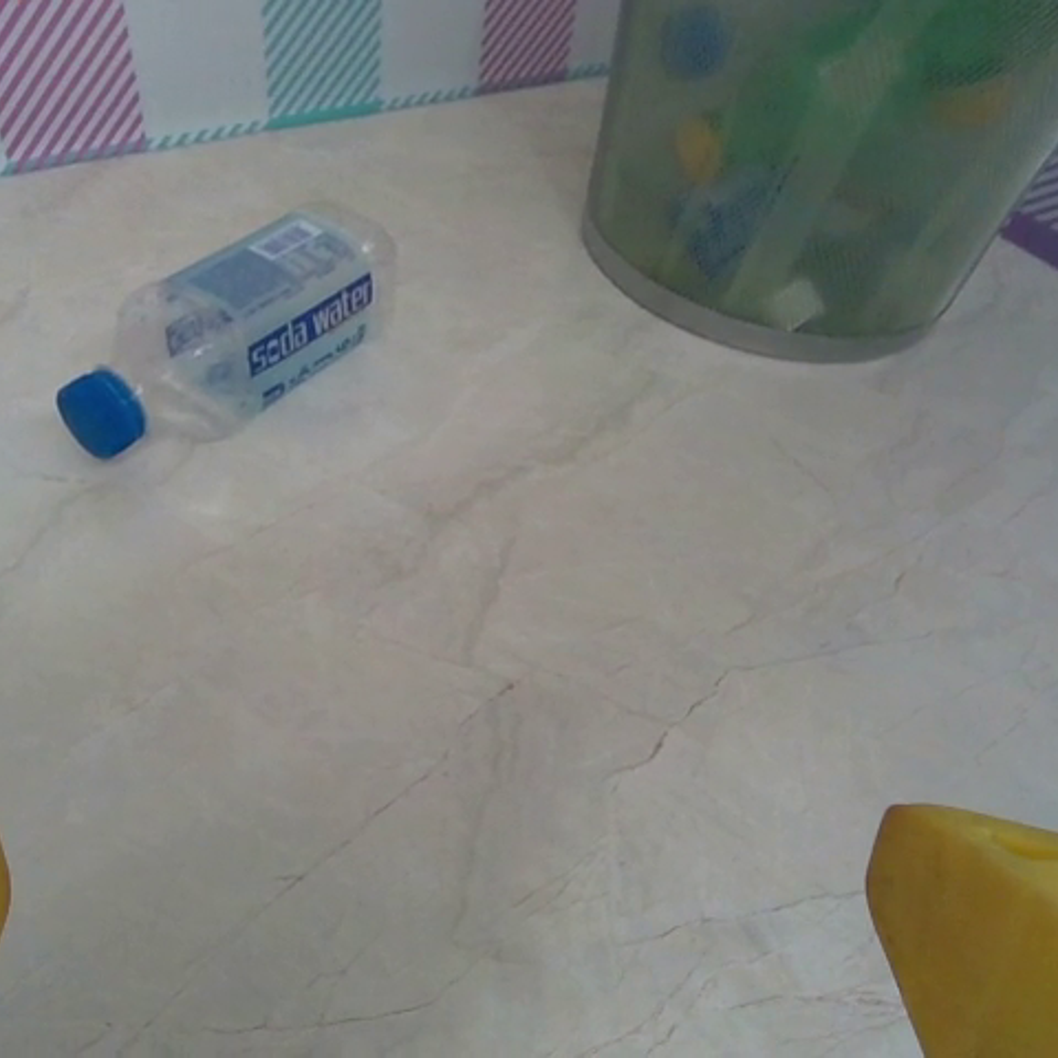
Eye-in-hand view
Q1. Before the grasp: does the bottle at (x=217, y=340) fit within a 5 cm grip aperture?
A1. Nope.

Q2. Camera-to-bottle at (x=217, y=340) range in cm?
A2. The bottle at (x=217, y=340) sits 33.5 cm from the camera.

Q3. What's the end-to-end length of the bottle at (x=217, y=340) in cm?
A3. The estimated length of the bottle at (x=217, y=340) is 16.2 cm.

Q4. Depth to the blue cap at (x=100, y=408), please. Answer in cm.
A4. The camera is separated from the blue cap at (x=100, y=408) by 32.5 cm.

